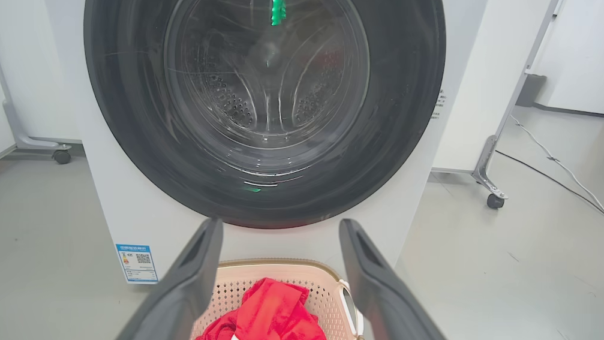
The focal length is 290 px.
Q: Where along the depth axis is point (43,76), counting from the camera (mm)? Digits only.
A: 877
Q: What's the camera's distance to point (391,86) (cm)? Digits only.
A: 44.1
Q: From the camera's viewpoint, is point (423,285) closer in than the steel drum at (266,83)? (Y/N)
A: N
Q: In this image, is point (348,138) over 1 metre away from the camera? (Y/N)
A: N
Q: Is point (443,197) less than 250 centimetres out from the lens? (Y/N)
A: Y
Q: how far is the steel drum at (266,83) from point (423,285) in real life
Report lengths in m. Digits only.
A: 0.609
